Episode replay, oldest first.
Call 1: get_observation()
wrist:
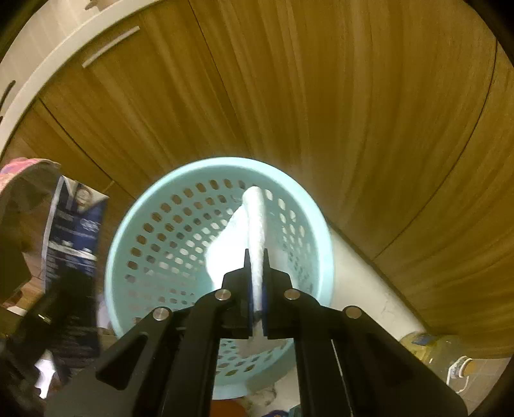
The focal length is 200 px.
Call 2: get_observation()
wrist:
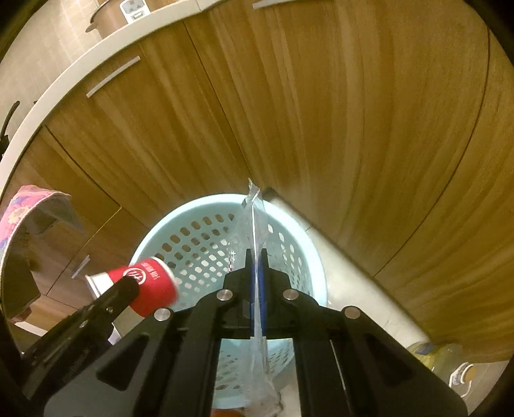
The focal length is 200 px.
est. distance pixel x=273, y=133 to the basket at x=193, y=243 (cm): 34
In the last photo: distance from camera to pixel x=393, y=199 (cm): 27
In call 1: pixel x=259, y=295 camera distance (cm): 9
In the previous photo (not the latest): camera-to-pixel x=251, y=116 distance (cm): 56
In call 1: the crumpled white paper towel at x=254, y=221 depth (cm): 13
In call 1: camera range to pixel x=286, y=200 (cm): 21
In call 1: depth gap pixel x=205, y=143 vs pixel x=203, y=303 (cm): 48
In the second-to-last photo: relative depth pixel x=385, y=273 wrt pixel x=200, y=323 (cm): 41
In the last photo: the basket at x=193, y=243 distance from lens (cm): 32
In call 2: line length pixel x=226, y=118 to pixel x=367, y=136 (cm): 40
